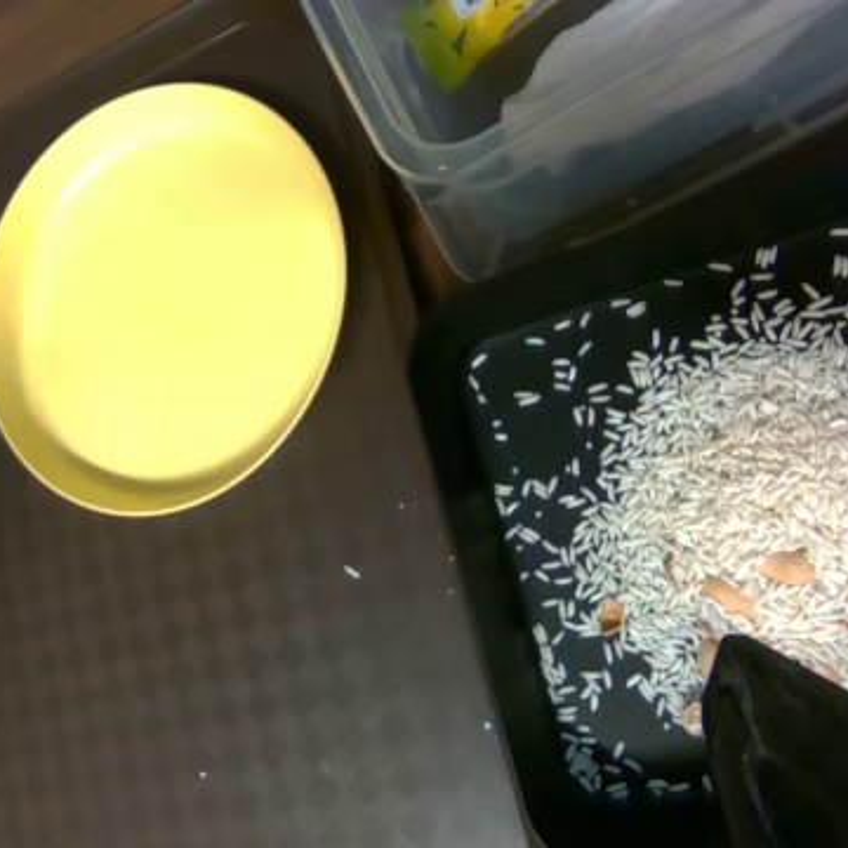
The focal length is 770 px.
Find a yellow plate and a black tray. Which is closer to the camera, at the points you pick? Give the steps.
Yellow plate: pixel (166, 283), depth ≈ 33.6 cm
Black tray: pixel (505, 305), depth ≈ 27.6 cm
Depths: 27.6 < 33.6
Answer: black tray
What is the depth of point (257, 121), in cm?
31.6
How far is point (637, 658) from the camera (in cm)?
25.2
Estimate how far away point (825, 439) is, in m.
0.236
